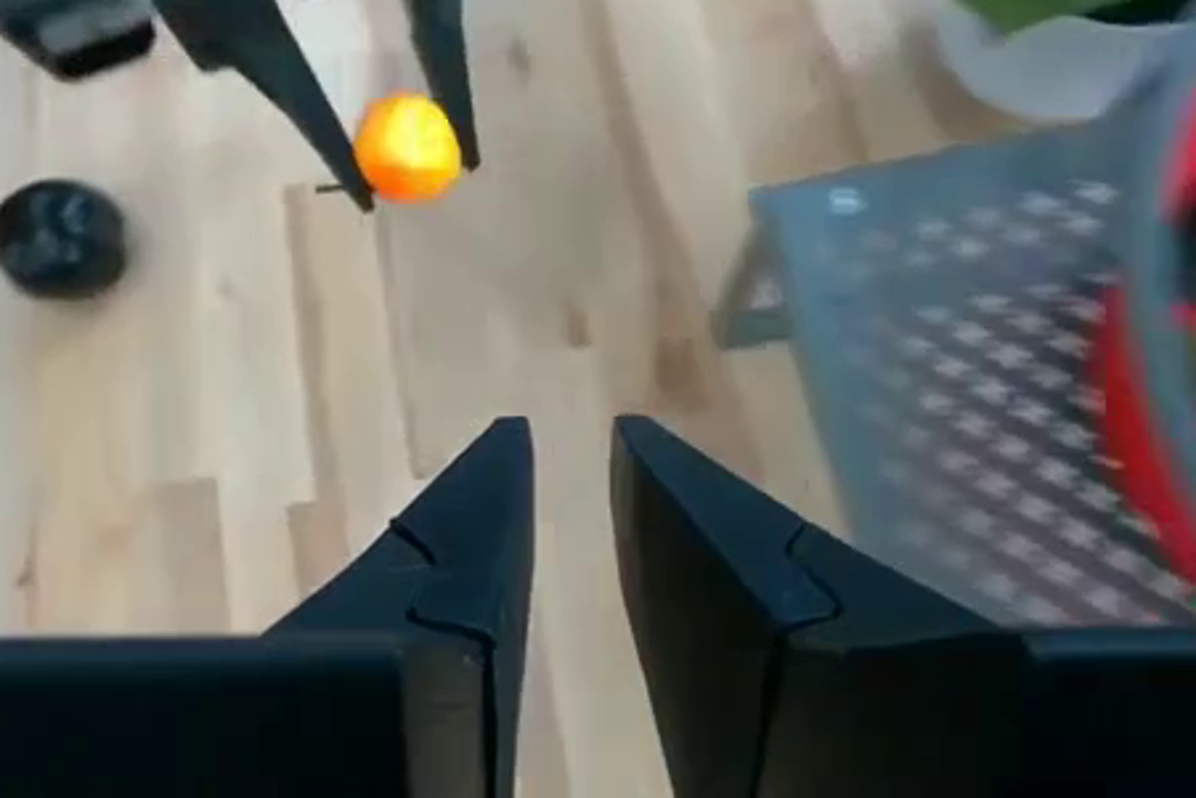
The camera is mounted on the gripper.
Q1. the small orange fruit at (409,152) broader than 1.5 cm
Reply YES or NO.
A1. YES

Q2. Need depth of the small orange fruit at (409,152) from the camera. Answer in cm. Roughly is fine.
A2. 24

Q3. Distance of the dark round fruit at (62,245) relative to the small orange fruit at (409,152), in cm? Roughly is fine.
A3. 23

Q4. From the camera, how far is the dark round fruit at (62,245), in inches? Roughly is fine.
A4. 15

